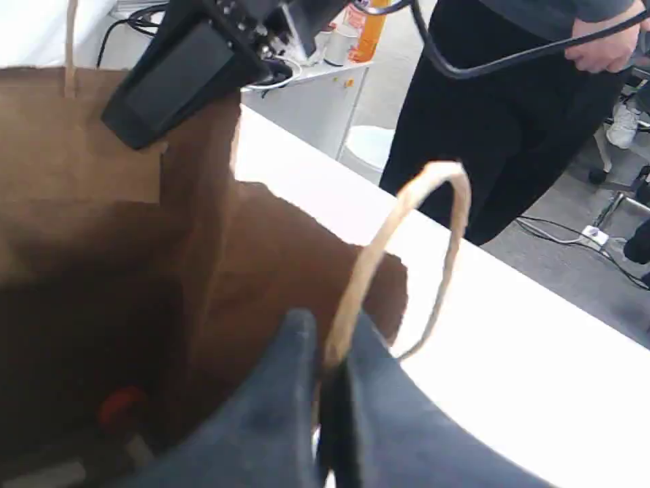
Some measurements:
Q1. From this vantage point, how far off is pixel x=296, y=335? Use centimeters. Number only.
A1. 10

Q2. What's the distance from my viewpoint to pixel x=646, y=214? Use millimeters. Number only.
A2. 2931

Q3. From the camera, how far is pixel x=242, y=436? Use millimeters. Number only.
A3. 73

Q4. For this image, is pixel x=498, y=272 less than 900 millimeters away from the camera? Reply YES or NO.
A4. YES

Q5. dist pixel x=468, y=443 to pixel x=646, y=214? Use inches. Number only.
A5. 127

